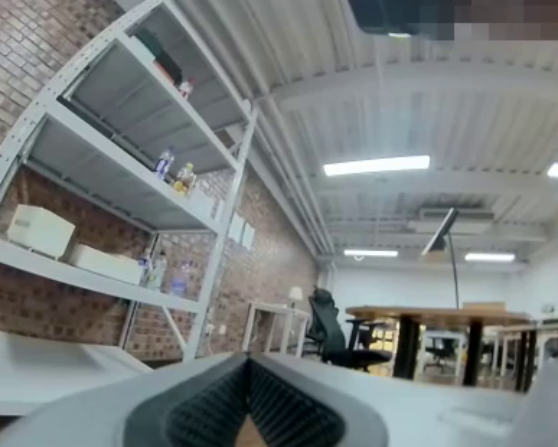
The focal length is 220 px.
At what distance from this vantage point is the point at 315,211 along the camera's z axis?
4.055 metres

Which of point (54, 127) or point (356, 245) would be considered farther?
point (356, 245)

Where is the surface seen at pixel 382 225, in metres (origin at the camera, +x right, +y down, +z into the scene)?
(2.141, 0.018, 4.449)

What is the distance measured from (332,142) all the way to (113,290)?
117.86 inches

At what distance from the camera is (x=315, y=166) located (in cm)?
338.6

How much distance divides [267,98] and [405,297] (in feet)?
16.115

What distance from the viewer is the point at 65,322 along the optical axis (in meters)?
0.729

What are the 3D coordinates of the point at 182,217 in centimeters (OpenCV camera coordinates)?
(-48.4, -4.0, 102.9)

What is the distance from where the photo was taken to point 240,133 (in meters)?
2.450

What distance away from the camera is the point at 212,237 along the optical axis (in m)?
1.965

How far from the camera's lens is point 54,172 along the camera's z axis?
716mm

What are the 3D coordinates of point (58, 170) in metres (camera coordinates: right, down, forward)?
(-1.038, -0.295, 0.717)

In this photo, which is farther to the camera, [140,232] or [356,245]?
[356,245]

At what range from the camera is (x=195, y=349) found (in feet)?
2.945

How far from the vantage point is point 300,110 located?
254.0 cm

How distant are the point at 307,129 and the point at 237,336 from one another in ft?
8.927

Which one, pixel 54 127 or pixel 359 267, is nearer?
pixel 54 127

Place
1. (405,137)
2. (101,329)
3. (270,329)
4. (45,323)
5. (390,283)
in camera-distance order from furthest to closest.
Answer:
(390,283) > (270,329) > (405,137) > (101,329) > (45,323)

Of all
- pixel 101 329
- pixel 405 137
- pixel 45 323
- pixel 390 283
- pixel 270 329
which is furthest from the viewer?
pixel 390 283

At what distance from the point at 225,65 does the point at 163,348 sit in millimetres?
2513

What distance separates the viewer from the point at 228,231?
2.170 metres

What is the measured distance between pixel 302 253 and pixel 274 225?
4.898ft

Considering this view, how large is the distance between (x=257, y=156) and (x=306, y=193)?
3.713 ft
